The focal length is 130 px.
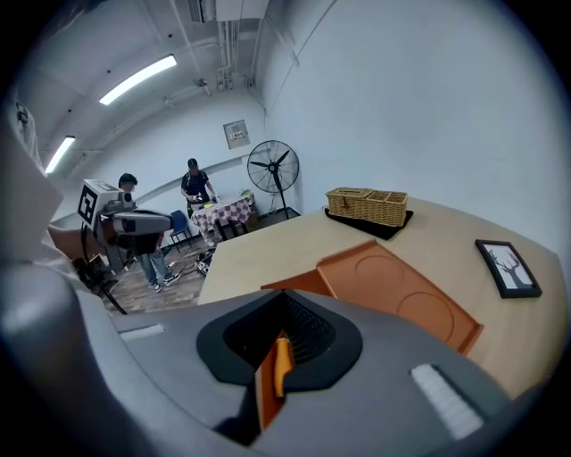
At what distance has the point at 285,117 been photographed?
166.4cm

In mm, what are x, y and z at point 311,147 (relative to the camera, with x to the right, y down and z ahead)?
(276, -842, 1374)

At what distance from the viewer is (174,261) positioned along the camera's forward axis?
208.3 centimetres

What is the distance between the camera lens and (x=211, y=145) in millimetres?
2373

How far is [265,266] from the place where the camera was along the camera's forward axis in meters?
0.39

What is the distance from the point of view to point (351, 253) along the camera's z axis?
247 mm

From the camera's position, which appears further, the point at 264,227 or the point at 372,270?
the point at 264,227

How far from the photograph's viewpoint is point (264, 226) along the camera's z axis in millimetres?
2693

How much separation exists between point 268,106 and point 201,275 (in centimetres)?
308.6

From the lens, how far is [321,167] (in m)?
1.35

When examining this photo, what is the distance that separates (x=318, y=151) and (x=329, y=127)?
1.083 ft

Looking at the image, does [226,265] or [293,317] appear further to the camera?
[226,265]

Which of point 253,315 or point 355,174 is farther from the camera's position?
point 355,174

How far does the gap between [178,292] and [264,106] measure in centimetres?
359.7

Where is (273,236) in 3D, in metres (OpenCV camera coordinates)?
(-0.058, 0.055, 0.559)

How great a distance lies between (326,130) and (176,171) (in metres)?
3.04

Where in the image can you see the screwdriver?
[282, 354]

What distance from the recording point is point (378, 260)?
0.21m
